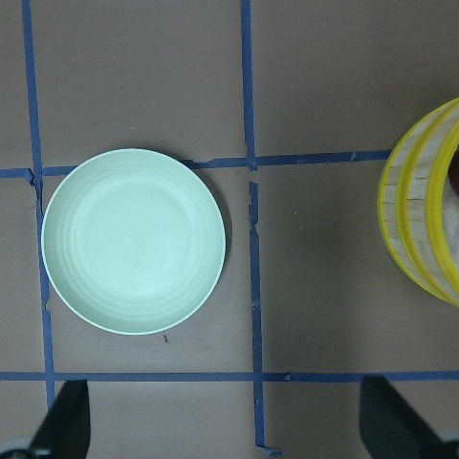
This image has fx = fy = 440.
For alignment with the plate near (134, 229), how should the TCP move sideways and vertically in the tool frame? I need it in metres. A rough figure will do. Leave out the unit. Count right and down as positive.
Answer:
[-0.07, -0.02]
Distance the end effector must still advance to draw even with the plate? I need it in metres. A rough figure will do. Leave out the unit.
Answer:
0.34
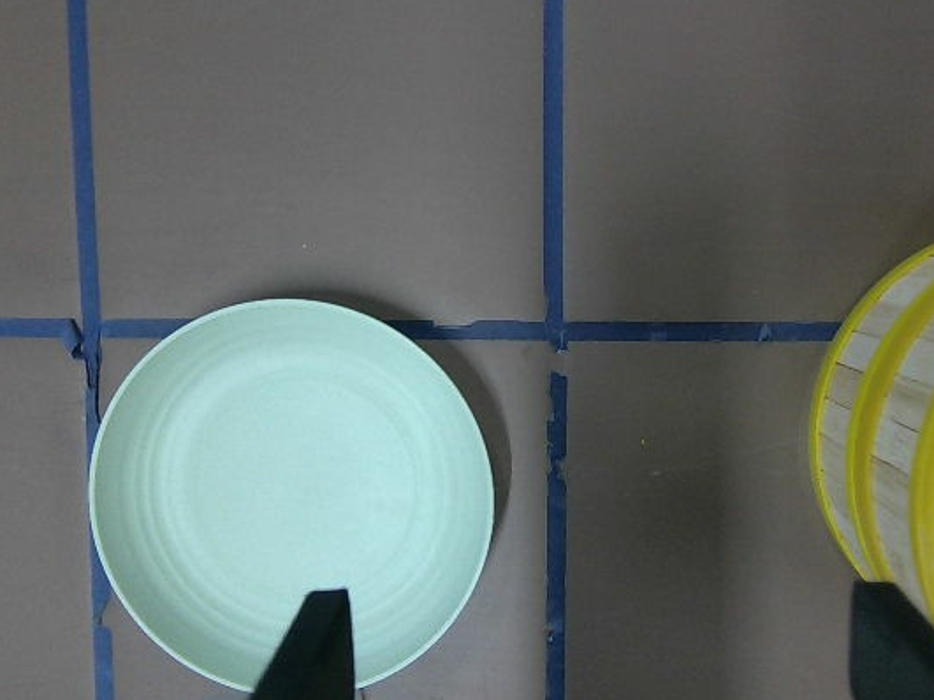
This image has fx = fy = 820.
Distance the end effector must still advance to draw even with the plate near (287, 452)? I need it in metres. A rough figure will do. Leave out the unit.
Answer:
0.26
